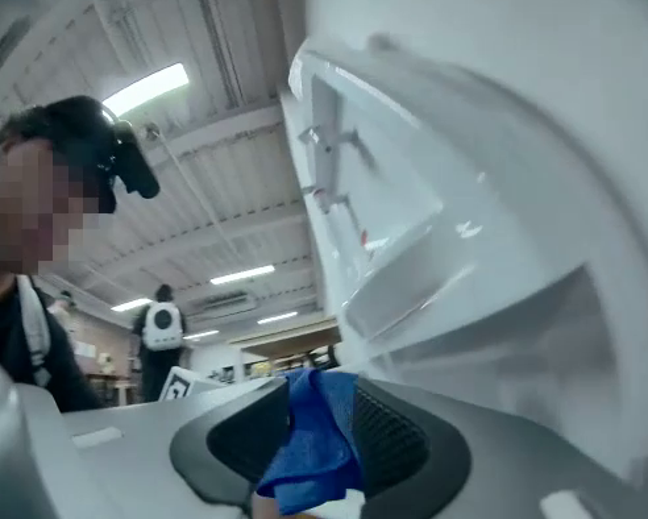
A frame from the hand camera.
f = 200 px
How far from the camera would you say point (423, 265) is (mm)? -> around 116 mm
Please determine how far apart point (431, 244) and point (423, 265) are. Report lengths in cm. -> around 1.6 cm
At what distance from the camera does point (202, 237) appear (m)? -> around 3.035 m
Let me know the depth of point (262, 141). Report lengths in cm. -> around 227.8 cm
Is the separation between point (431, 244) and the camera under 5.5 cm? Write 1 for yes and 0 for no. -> 0
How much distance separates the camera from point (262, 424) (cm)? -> around 7.5 cm
